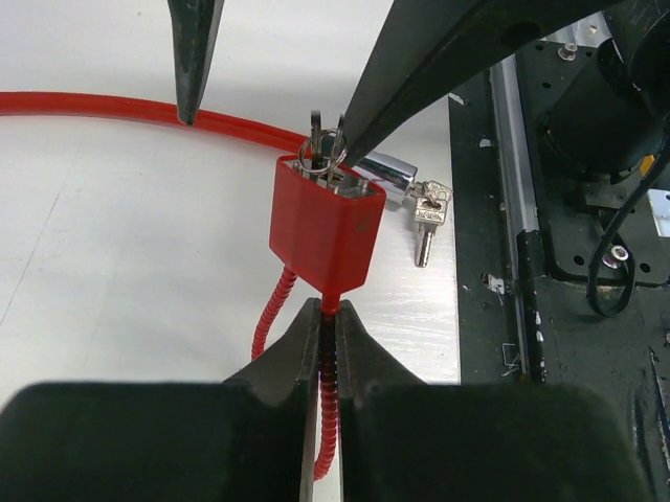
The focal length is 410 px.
The key @ (433, 196) — how far ahead of the fingertips along the approach axis?
roughly 96 mm
What is the distance that the fingertips are from the red lock @ (325, 227)?
roughly 50 mm
what sideways move puts the gripper in line with the key @ (433, 196)?
right by 60 mm
